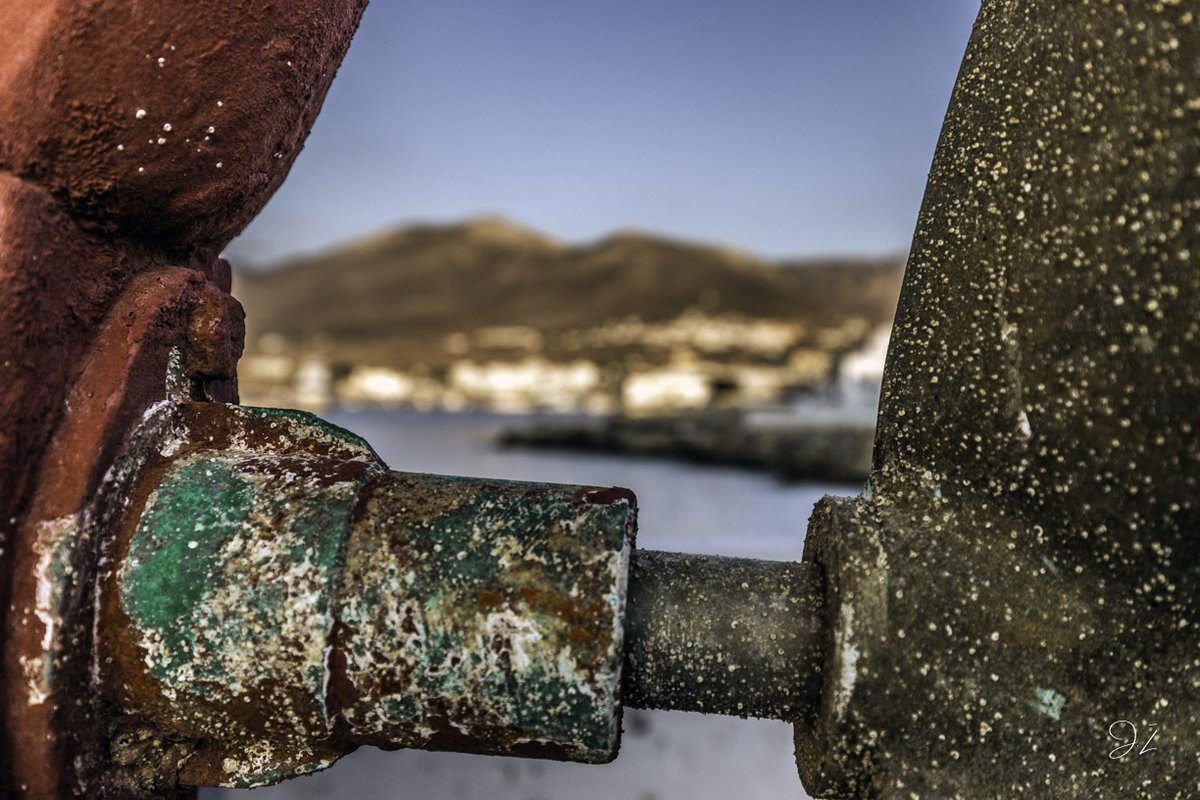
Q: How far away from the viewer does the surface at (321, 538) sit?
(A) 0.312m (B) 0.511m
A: A
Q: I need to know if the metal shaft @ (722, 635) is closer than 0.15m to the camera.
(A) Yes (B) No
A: B
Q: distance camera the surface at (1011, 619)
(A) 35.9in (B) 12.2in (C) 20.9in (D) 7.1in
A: B
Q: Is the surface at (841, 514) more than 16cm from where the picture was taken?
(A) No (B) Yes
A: B
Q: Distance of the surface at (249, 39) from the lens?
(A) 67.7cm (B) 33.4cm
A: B
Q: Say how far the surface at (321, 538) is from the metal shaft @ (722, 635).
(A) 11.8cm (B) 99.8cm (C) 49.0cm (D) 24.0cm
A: A
